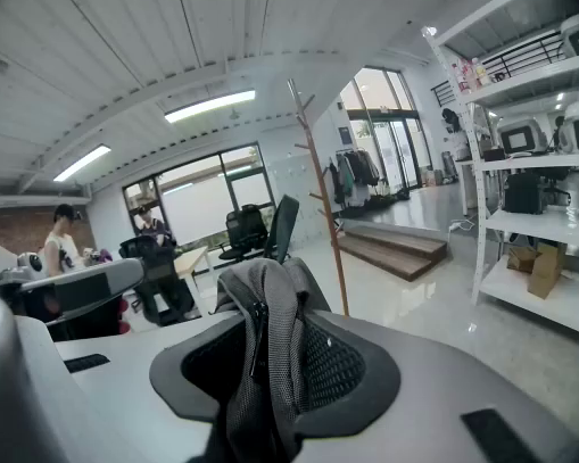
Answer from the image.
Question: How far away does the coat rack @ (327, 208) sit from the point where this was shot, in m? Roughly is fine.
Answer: About 0.93 metres.

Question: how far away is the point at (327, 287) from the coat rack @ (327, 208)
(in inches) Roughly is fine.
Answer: About 54 inches.

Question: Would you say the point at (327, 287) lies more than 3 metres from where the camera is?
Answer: Nope.

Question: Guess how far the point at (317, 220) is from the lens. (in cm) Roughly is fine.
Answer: About 366 centimetres.

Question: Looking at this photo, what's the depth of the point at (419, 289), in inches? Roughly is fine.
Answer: About 56 inches.

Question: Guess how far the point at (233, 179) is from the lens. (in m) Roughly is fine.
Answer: About 3.88 metres.

